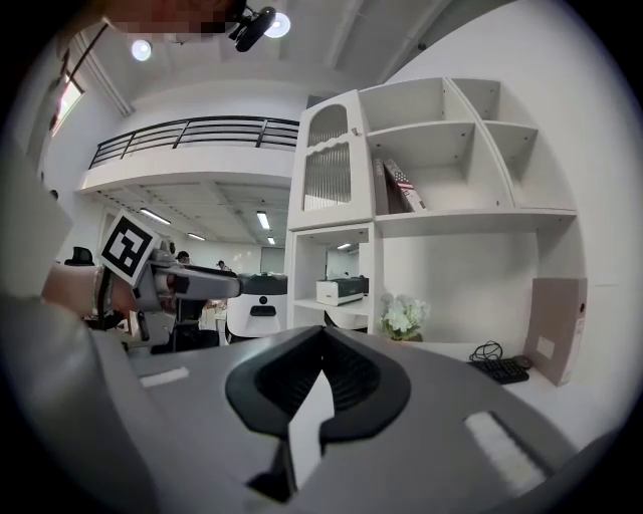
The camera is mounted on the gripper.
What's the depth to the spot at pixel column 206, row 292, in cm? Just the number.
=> 14.7
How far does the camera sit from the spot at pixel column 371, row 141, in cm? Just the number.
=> 45.8
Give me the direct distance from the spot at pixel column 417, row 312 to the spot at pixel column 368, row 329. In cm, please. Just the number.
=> 14.9
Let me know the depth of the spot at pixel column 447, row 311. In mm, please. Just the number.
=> 547
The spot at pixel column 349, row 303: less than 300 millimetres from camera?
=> Nope
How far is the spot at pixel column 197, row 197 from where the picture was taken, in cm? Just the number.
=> 254.3
